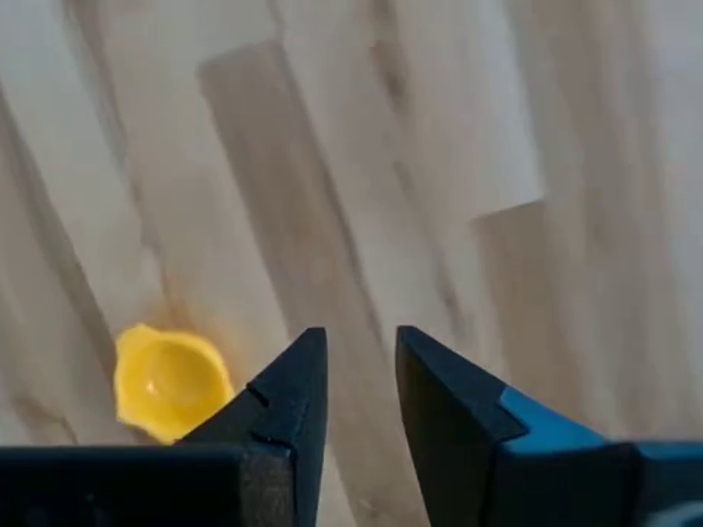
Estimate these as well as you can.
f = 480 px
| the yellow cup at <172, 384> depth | 8.9 in |
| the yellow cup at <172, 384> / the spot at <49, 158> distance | 4.8 in |
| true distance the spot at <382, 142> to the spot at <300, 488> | 6.8 in |
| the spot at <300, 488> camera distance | 2.5 in |
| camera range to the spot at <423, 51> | 8.0 in |
